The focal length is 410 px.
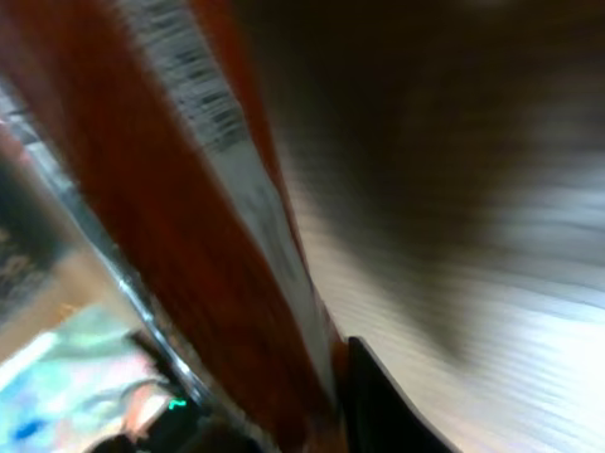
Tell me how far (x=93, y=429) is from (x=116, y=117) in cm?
114.4

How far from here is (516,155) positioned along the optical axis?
0.063 metres

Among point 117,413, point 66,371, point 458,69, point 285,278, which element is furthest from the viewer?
point 117,413

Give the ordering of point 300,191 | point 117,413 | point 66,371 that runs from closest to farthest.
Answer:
point 300,191
point 66,371
point 117,413

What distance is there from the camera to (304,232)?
0.119 m

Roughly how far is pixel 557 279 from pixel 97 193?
0.086 meters

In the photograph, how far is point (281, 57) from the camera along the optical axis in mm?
82

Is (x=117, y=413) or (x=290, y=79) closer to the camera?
(x=290, y=79)

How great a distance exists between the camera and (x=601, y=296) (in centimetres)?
6.8

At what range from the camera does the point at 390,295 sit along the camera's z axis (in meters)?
0.110

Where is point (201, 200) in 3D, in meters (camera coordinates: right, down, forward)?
(-0.020, -0.005, 0.079)

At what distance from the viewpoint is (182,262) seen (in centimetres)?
7.8

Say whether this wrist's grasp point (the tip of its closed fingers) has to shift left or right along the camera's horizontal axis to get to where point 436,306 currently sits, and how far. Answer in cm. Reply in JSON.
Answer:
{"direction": "right", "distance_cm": 3.4}

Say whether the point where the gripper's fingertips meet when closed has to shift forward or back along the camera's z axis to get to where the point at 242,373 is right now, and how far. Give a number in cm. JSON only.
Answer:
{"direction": "back", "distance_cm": 1.9}

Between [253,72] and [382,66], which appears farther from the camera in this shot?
[253,72]

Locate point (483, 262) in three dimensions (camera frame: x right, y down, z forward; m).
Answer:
(0.036, 0.007, 0.081)

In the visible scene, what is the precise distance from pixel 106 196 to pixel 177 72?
0.091ft

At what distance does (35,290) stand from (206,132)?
1.629ft

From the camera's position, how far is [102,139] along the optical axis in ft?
0.255

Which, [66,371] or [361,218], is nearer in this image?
[361,218]

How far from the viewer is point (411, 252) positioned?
93 millimetres

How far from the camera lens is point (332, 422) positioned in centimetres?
7.8

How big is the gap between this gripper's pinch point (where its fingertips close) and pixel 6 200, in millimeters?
477

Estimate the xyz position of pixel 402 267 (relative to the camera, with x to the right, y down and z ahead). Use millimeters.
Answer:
(24, 10, 99)

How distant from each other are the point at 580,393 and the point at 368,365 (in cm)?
4.8

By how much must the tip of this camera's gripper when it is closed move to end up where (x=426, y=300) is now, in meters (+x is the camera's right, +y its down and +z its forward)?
(0.031, -0.016, 0.006)
